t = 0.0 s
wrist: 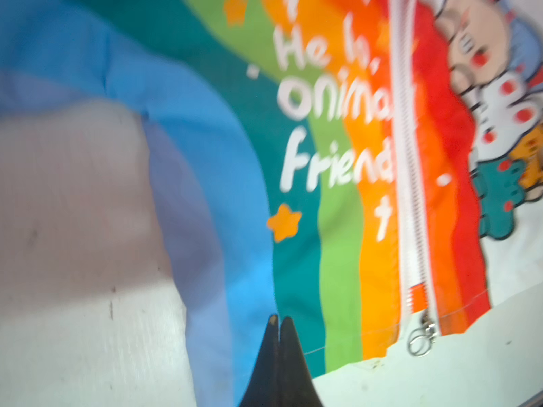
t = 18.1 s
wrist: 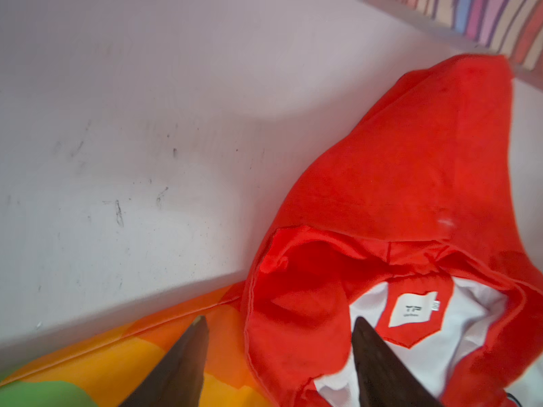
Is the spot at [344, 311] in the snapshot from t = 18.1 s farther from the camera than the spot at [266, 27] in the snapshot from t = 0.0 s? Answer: Yes.
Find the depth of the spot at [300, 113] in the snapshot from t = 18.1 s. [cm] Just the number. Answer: 18.9
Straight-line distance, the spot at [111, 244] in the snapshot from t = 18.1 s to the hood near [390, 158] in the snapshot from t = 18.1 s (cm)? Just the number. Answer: 19.8
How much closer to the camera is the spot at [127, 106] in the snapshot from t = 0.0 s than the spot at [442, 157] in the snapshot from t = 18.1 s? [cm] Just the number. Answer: 3.6
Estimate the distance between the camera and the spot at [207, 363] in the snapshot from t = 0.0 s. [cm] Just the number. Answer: 15.3
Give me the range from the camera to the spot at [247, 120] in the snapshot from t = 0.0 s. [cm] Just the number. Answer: 13.8
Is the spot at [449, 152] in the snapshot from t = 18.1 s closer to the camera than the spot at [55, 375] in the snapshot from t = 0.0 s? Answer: No.
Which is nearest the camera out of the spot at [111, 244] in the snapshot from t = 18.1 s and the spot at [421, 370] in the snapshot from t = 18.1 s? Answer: spot at [111, 244] in the snapshot from t = 18.1 s
